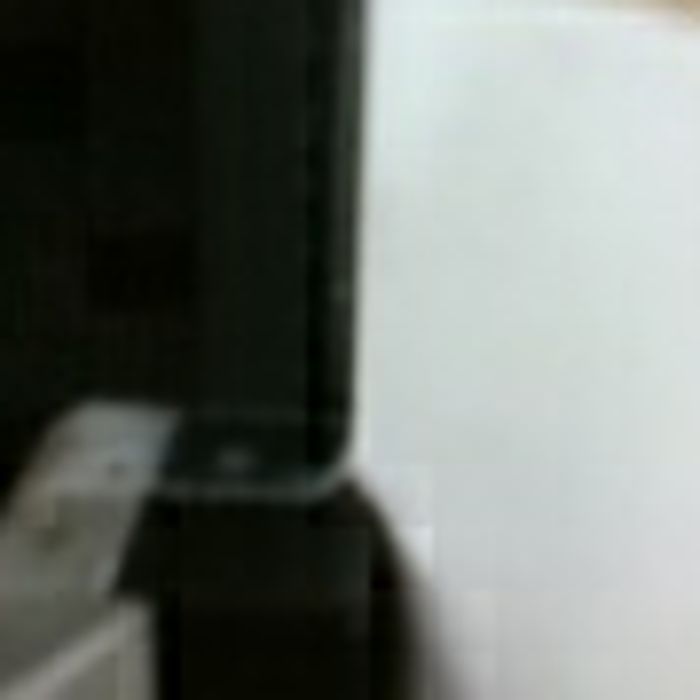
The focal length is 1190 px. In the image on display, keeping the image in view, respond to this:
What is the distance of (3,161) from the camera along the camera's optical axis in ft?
1.137

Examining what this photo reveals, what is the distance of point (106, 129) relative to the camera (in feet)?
1.137

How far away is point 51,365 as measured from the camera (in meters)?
0.376

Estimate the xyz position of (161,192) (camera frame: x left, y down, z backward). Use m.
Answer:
(0.055, -0.046, -0.357)

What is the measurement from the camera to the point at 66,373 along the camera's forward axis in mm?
378

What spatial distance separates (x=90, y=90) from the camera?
34.1 centimetres

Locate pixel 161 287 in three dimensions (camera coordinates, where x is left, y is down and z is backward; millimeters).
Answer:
(57, -19, -370)

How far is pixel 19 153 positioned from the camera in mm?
346

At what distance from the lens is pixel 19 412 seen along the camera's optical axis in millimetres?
380

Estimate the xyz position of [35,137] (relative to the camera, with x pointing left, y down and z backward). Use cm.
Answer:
(8.8, -6.0, -34.5)

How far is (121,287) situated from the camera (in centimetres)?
36.9

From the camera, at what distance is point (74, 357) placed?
14.81 inches
